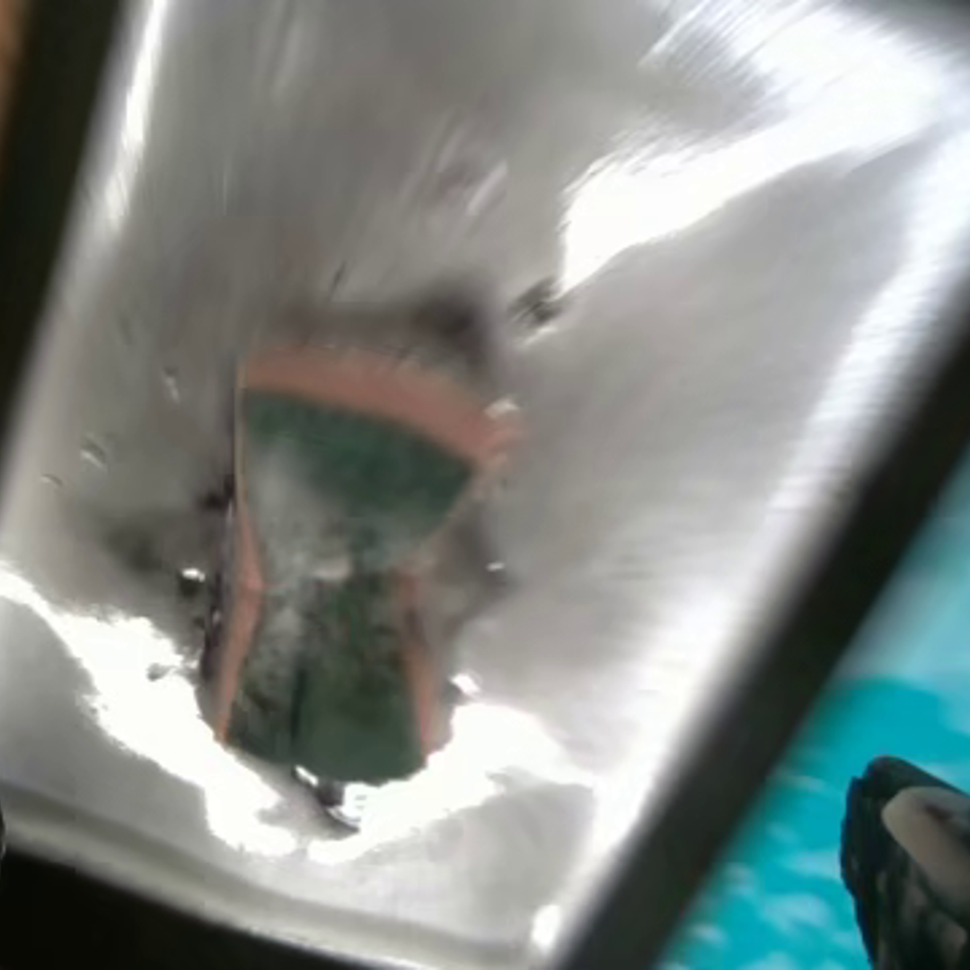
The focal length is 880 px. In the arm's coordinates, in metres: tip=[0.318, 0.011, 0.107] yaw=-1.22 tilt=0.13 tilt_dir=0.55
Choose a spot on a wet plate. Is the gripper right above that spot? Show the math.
Wet plate: pixel (718, 192)
Going straight down, the gripper lands at: (430, 522)
Gap right in the image ≈ 0.056 m
Gap up in the image ≈ 0.064 m
Image right, in the arm's axes = (cos(yaw), sin(yaw)) = (cos(-1.22), sin(-1.22)) = (0.344, -0.939)
Image up, in the arm's axes = (-sin(yaw), cos(yaw)) = (0.939, 0.344)
Move = gap right · image right + gap up · image up = 0.056 · (0.344, -0.939) + 0.064 · (0.939, 0.344) = (0.079, -0.031) m
Target = tip + move = (0.318, 0.011) + (0.079, -0.031) = (0.397, -0.020) m
Length of the move = √(0.079² + (-0.031)²) = 0.085 m
Lined up (within 0.02 m)? 0.085 ≥ 0.02, so no
